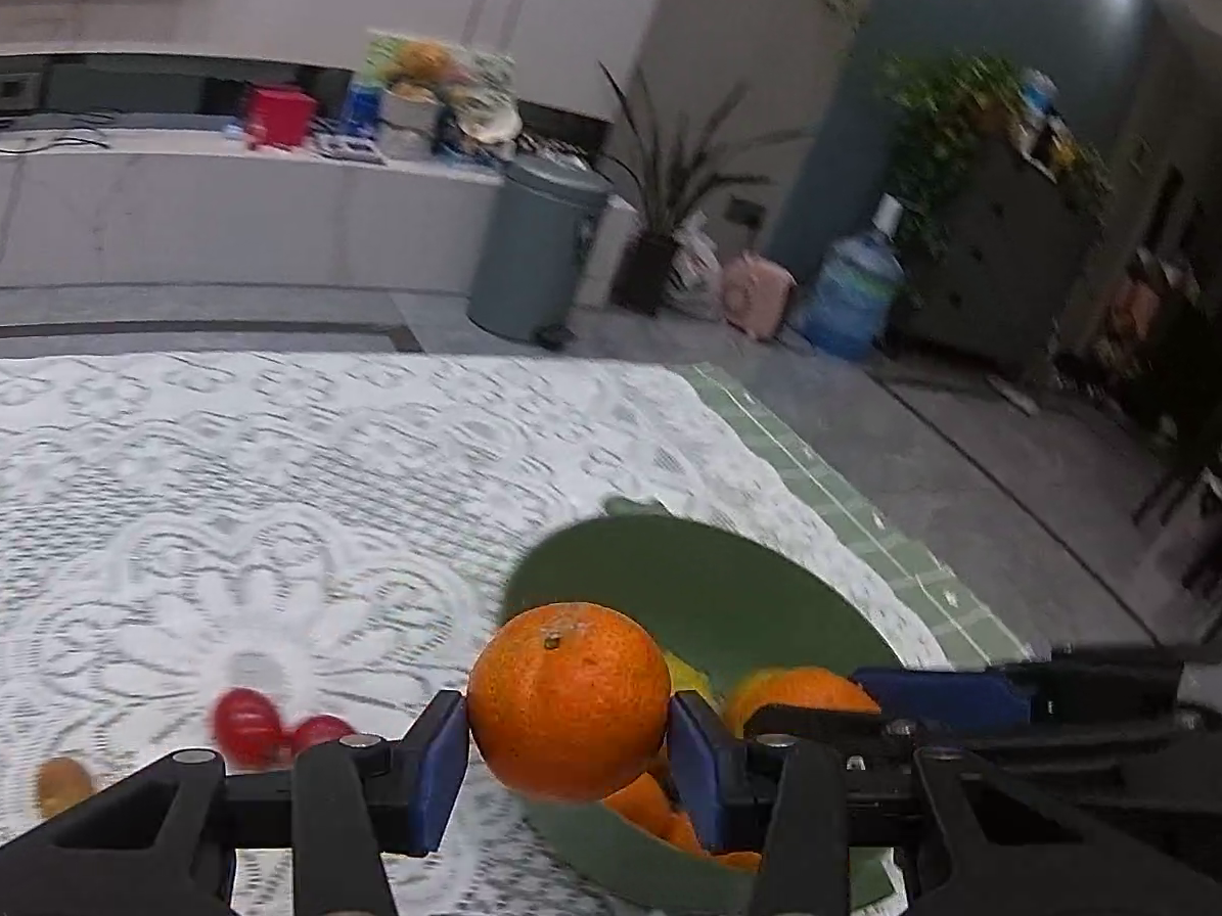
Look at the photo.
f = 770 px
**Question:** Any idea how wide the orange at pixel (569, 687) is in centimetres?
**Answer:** My estimate is 3.9 centimeters.

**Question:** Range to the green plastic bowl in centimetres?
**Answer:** 39.1 centimeters from the camera.

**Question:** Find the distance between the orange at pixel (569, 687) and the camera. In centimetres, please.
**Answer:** Its depth is about 14.0 centimeters.

